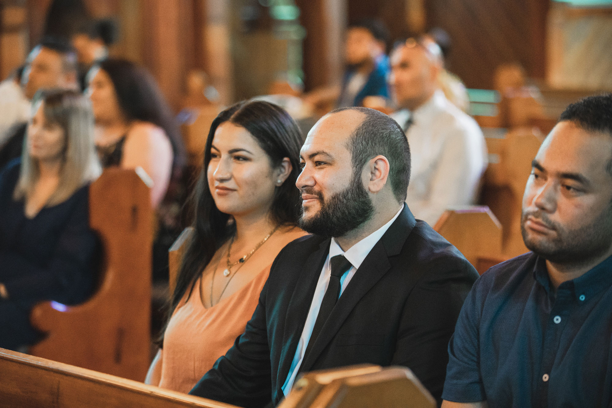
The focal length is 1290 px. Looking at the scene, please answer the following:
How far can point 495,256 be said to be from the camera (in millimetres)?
3467

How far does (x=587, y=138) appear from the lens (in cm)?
218

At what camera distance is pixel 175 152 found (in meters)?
7.09

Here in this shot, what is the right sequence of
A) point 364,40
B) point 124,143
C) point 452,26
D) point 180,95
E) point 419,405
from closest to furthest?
point 419,405, point 124,143, point 364,40, point 180,95, point 452,26

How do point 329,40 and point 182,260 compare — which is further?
point 329,40

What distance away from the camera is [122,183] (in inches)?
192

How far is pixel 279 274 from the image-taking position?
308 centimetres

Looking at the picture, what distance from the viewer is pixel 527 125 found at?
30.9 ft

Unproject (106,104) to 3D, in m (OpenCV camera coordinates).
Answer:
(-1.04, -0.52, 6.73)

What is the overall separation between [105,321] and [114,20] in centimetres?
968

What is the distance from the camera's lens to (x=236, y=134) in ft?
11.6

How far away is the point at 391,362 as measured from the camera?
2.61m

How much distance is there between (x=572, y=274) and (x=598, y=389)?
0.25 metres

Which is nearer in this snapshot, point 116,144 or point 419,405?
point 419,405

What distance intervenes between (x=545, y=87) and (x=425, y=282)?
43.4ft

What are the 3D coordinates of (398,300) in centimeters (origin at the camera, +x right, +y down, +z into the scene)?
(18, 19, 258)

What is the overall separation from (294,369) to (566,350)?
78 cm

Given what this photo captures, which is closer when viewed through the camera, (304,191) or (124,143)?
(304,191)

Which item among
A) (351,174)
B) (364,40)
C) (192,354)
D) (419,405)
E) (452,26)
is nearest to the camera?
(419,405)

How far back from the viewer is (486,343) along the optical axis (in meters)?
2.33

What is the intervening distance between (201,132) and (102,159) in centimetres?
199

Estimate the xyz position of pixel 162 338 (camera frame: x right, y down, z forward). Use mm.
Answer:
(-414, 388, 3723)

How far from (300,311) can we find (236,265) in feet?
2.72
